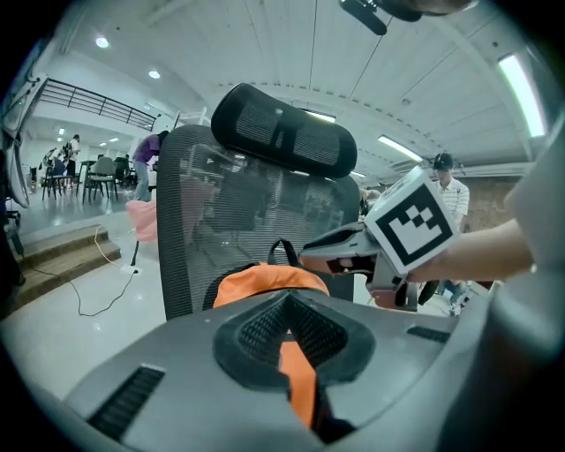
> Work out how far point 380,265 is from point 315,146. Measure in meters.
Approx. 0.305 meters.
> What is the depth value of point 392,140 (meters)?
Approx. 2.000 meters.
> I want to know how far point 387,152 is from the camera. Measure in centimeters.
Approx. 300.4 centimeters.
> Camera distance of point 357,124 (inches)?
Approx. 89.4 inches.
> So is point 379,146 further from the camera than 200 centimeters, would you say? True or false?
True.
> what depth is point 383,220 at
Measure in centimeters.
Approx. 9.6 centimeters.
